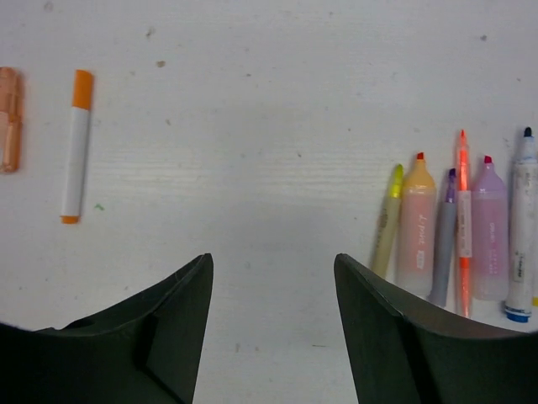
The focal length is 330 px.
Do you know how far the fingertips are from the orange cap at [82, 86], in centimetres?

22.0

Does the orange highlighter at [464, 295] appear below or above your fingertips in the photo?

below

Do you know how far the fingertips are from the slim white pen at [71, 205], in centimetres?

20.1

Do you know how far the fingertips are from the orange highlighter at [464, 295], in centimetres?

17.4

